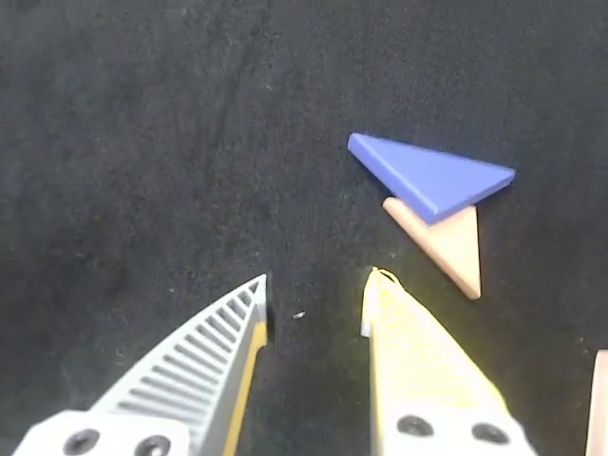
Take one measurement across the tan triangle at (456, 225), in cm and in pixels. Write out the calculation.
Physical size ≈ 2.7 cm
Endpoints: (426, 254), (475, 207)
Size in pixels = sqrt((475 - 426)^2 + (254 - 207)^2) = 68 px
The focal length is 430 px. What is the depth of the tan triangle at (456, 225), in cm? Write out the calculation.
Depth = focal length * physical size / size in pixels = 430 * 2.7 / 68 = 17.1 cm
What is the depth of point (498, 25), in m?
0.19
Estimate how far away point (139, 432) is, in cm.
7.1
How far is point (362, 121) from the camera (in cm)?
17.9
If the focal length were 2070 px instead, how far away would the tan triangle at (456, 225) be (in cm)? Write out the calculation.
Depth = focal length * physical size / size in pixels = 2070 * 2.7 / 68 = 82.2 cm
